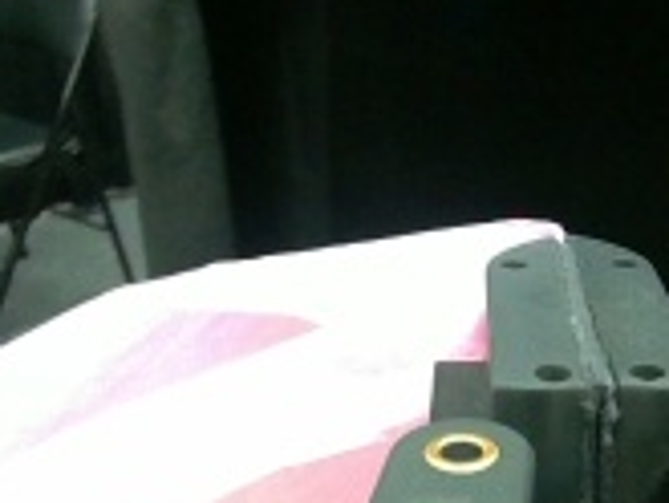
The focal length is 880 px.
Q: I want the one farther from the camera, the spot at pixel (180, 208) or the spot at pixel (573, 2).
A: The spot at pixel (180, 208)
Q: Please tell me the depth of the spot at pixel (435, 204) as seen from the camera. Give it in m. A rough figure will do.
A: 1.4 m
Q: Distance from the spot at pixel (342, 164) to the spot at pixel (188, 58), in m? A rough figure will do.
A: 0.3 m
Q: Range to the spot at pixel (188, 58), in m? A rough figure will do.
A: 1.5 m
Q: Estimate the camera's range to the spot at pixel (216, 66). Give it in m. A rough figure will do.
A: 1.6 m
Q: From the camera, how far is the spot at pixel (370, 217), in m? A rough figure will do.
A: 1.5 m
Q: The spot at pixel (435, 204) is how far from the spot at pixel (180, 208), in m? A rough figure will do.
A: 0.5 m
